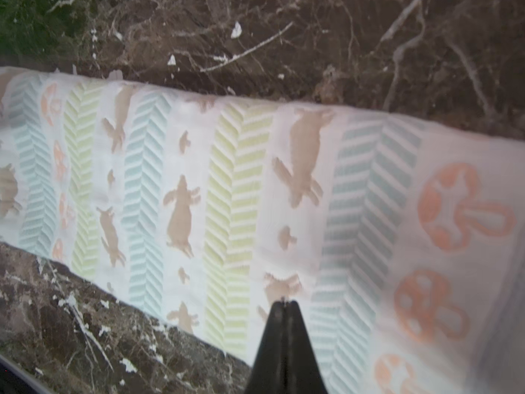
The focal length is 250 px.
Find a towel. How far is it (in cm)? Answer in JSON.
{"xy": [212, 205], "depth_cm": 13.5}
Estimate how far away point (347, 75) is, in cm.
13.3
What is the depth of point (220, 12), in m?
0.15
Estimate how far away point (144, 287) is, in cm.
17.0
